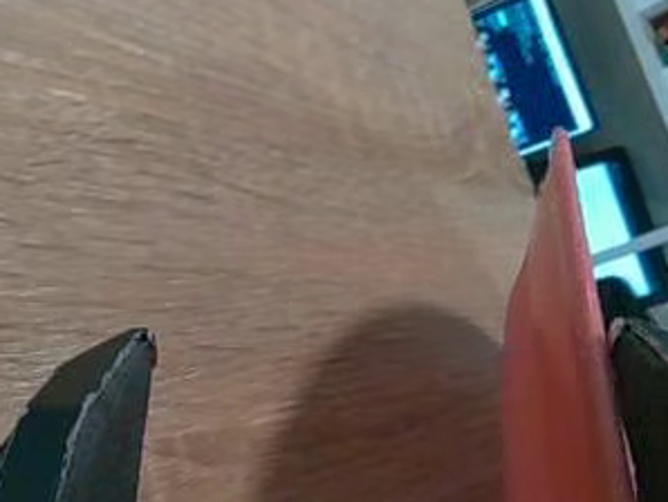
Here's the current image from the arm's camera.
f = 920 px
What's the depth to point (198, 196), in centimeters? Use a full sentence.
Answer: The camera is separated from point (198, 196) by 17.6 centimeters.
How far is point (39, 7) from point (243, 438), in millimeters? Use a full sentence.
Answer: Point (39, 7) and point (243, 438) are 84 millimeters apart.
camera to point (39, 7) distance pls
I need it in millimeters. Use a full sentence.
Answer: The z-distance from the camera to point (39, 7) is 158 millimeters.
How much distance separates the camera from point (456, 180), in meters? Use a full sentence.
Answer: Point (456, 180) is at a depth of 0.298 meters.
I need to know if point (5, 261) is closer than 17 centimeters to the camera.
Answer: Yes.
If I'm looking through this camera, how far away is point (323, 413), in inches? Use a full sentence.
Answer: In this image, the depth of point (323, 413) is roughly 7.1 inches.
